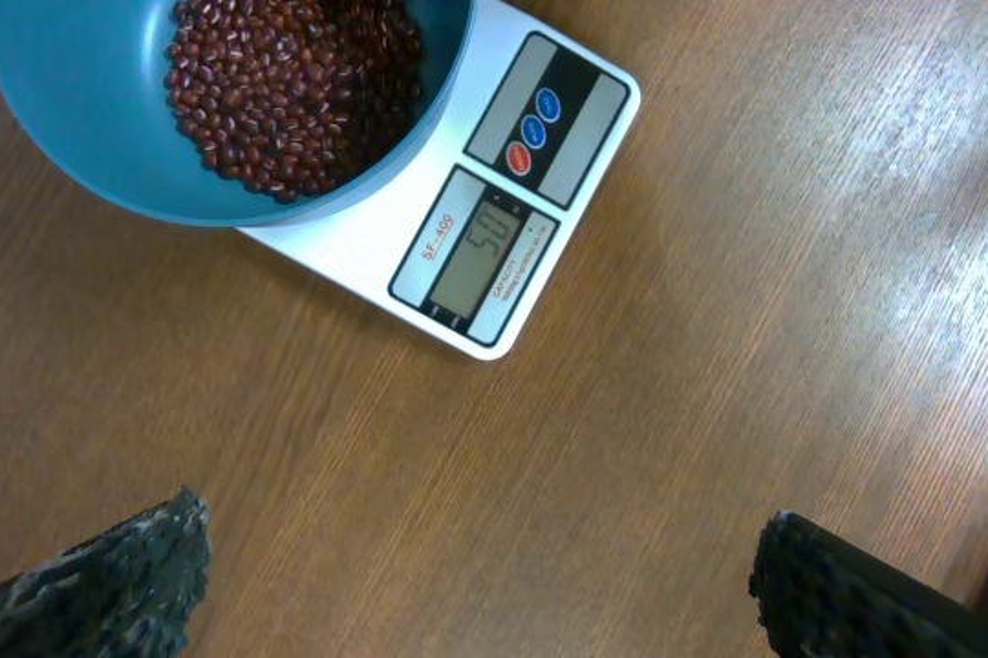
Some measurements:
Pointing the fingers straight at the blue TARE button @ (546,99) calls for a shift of 3 cm to the right and 5 cm up.
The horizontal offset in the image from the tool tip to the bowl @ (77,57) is 16 cm to the left.
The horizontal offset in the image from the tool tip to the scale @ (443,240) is 2 cm to the left.
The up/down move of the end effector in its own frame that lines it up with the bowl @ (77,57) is 7 cm up.
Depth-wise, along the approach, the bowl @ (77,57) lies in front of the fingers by 18 cm.
